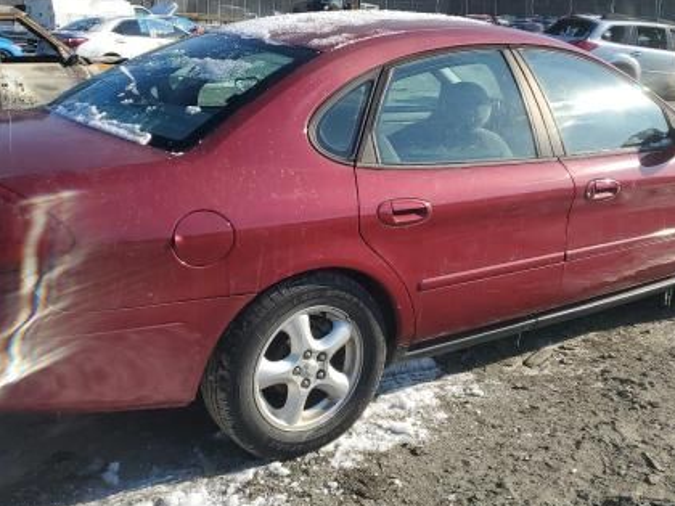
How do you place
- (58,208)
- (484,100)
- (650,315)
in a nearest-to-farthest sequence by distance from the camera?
(58,208) < (484,100) < (650,315)

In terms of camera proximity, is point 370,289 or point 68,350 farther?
point 370,289

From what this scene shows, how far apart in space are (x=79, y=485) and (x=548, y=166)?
2264 millimetres

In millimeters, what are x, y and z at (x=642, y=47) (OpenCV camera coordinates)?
(5885, -3977, 16165)

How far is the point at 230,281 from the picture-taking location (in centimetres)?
273

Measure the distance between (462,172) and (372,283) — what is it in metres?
0.60

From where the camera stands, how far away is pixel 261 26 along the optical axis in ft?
12.3

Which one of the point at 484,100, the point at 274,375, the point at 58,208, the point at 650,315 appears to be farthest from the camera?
the point at 650,315

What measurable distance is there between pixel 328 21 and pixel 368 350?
4.91 feet

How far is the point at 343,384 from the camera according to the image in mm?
3129

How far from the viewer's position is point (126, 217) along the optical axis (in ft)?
8.37

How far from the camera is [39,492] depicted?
286 centimetres

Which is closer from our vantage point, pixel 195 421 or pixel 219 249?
pixel 219 249

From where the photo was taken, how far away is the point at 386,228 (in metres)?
3.05

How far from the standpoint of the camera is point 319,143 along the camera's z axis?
2972 mm

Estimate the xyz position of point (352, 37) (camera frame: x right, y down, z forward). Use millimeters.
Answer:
(61, -860, 3331)

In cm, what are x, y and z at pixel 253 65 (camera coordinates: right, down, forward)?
(-33, -73, 324)

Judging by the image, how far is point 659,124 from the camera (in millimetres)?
4175

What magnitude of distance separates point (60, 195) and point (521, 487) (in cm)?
187

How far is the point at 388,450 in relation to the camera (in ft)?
10.5

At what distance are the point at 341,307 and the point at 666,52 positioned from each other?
15.6 metres

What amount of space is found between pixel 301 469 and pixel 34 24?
6329mm

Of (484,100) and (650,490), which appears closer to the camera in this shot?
(650,490)
